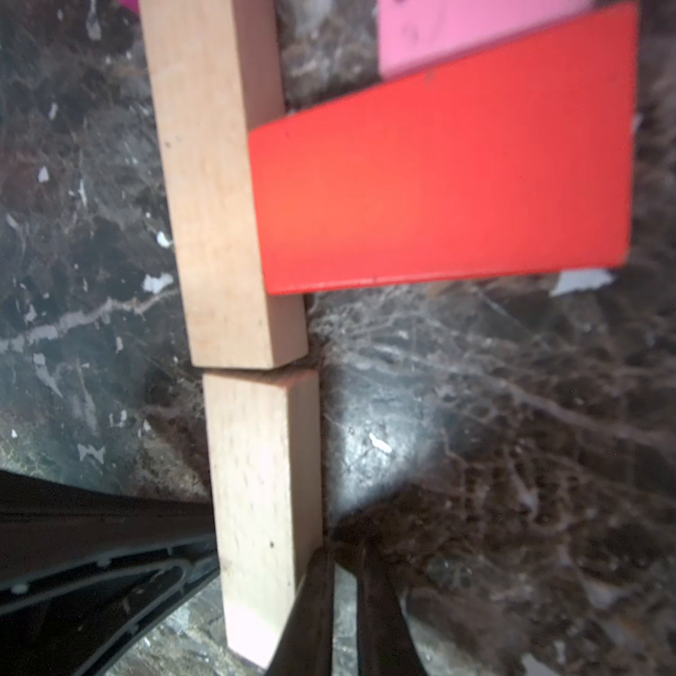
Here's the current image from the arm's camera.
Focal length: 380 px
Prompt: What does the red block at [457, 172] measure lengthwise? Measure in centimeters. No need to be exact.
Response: Maybe 6 cm.

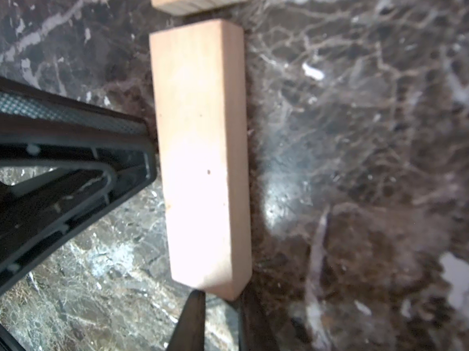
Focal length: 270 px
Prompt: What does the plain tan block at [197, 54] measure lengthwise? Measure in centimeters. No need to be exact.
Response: Maybe 7 cm.

